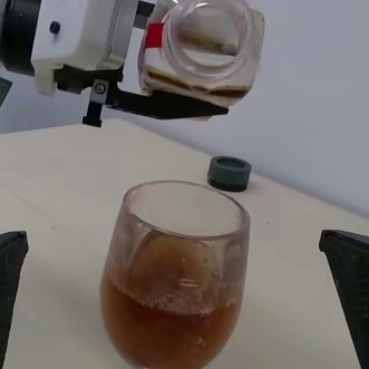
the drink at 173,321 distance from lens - 181 mm
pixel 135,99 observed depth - 235 mm
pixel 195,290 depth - 182 mm
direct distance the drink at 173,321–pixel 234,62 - 112 mm
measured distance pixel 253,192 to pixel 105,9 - 488 mm
